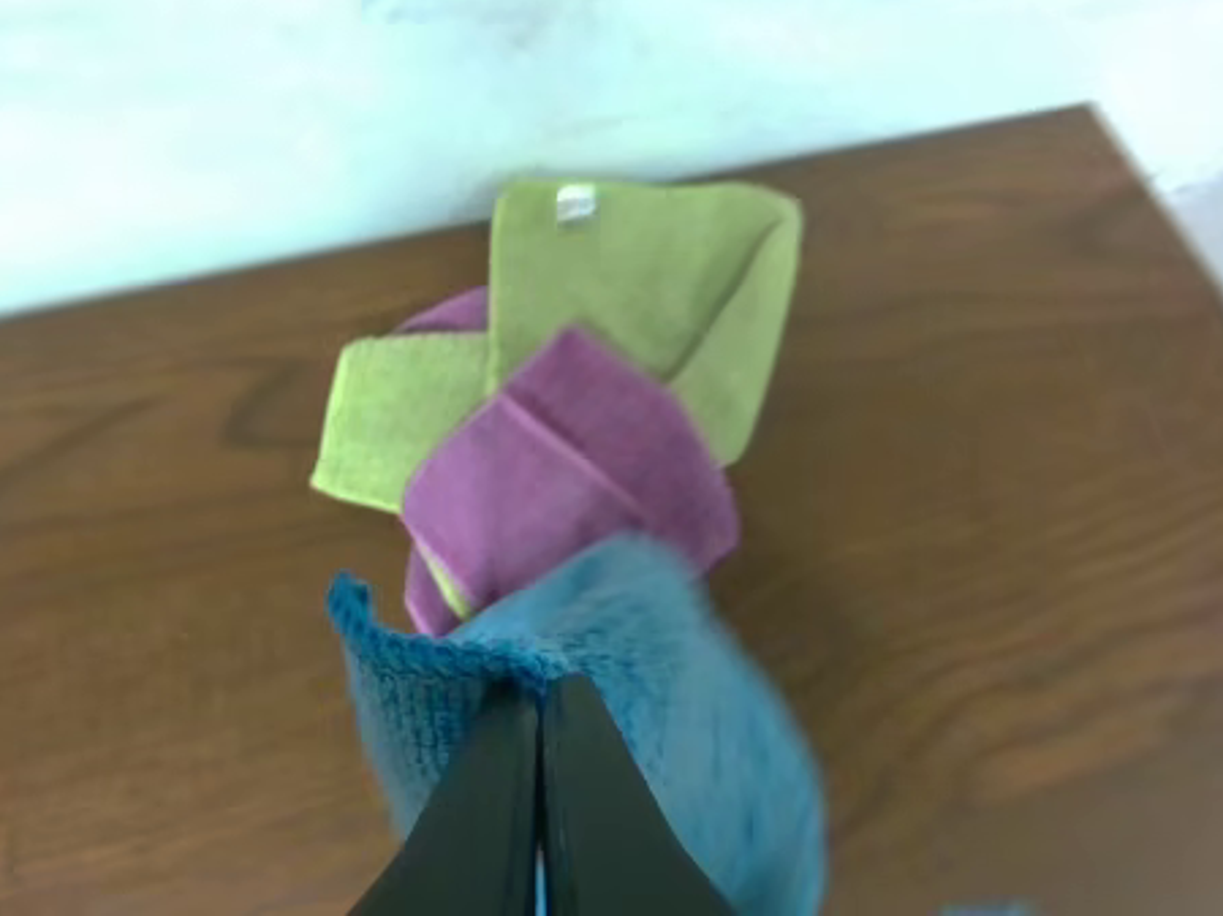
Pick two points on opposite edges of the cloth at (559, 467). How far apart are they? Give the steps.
Physical size ≈ 13.5 cm
Opposite edges: (402, 506), (695, 435)
Size in the image = √((695 - 402)² + (506 - 435)²) = 301 px
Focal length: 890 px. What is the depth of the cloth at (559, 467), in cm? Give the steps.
Distance = focal length · physical size / size in the image = 890 · 13.5 / 301 = 39.9 cm
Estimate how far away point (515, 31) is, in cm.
40.3
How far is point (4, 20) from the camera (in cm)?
33.5
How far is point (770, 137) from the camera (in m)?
0.51
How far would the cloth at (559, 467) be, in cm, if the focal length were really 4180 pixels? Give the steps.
Distance = focal length · physical size / size in the image = 4180 · 13.5 / 301 = 187.5 cm
